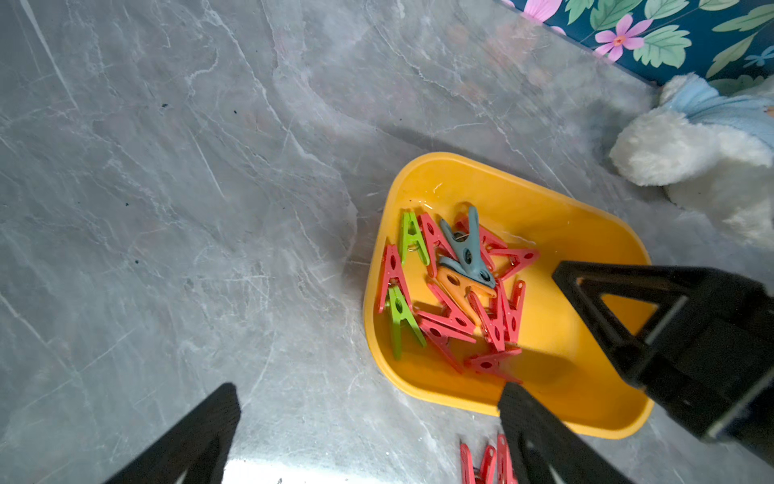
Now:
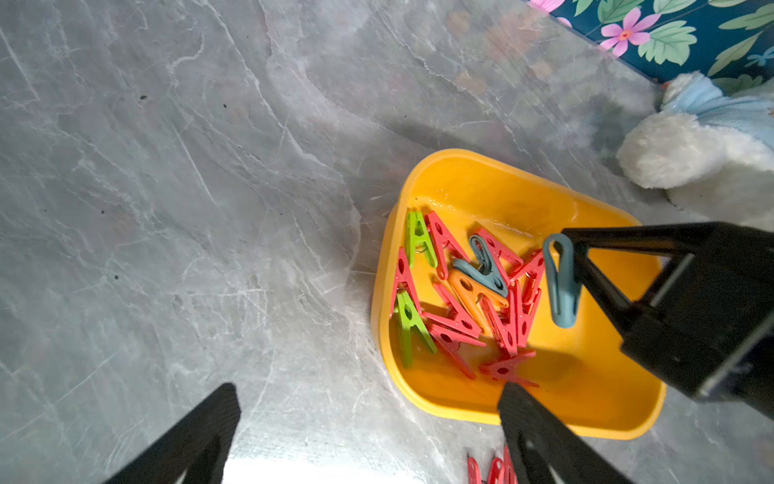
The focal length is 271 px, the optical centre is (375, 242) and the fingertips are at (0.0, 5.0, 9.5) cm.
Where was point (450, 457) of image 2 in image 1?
[442, 442]
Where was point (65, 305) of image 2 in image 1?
[92, 284]
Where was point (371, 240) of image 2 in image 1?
[366, 233]
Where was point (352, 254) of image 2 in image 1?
[349, 246]
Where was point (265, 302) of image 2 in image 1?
[268, 287]
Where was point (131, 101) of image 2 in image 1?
[154, 108]
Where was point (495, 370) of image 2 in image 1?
[478, 364]
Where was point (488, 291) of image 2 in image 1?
[475, 284]
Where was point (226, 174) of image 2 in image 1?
[235, 172]
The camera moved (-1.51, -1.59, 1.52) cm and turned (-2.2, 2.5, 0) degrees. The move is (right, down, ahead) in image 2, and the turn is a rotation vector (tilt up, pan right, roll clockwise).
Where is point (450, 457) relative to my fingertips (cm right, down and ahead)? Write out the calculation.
Same point in image 1: (442, 442)
Lens distortion: small
With the camera's turn undone = (442, 442) rotated by (2.2, -2.5, 0) degrees = (428, 425)
Parallax in y = 425 - 457 = -32 px
Pixels from centre = 425 - 242 = 183 px
Depth = (focal length * move down - pixels from centre * move ahead) / parallax = (271 * (-1.59) - 183 * 1.52) / (-32) = (-430.89 - 278.16) / (-32) = -709.05 / (-32) = 22.2 cm
Right of the camera: about 6.2 cm
Down from the camera: about 16.5 cm
From the fingertips = (right, down, depth) - fingertips = (6.2, 16.5, 22.2) - (0.0, 5.0, 9.5) = (6.2, 11.5, 12.7) cm
If I closed now, would that point be between the fingertips? no
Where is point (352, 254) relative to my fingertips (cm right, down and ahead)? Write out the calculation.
Same point in image 1: (349, 246)
Lens distortion: small
With the camera's turn undone = (349, 246) rotated by (2.2, -2.5, 0) degrees = (337, 236)
Parallax in y = 236 - 254 = -18 px
Pixels from centre = 236 - 242 = -6 px
Depth = (focal length * move down - pixels from centre * move ahead) / parallax = (271 * (-1.59) - (-6) * 1.52) / (-18) = (-430.89 - (-9.12)) / (-18) = -421.77 / (-18) = 23.4 cm
Right of the camera = (x - centre x) * depth / focal length = (352 - 375) * 23.4 / 271 = -2.0 cm
Down from the camera = (y - centre y) * depth / focal length = (254 - 242) * 23.4 / 271 = 1.0 cm
From the fingertips = (right, down, depth) - fingertips = (-2.0, 1.0, 23.4) - (0.0, 5.0, 9.5) = (-2.0, -4.0, 13.9) cm
If I closed now, would that point be between the fingertips? no
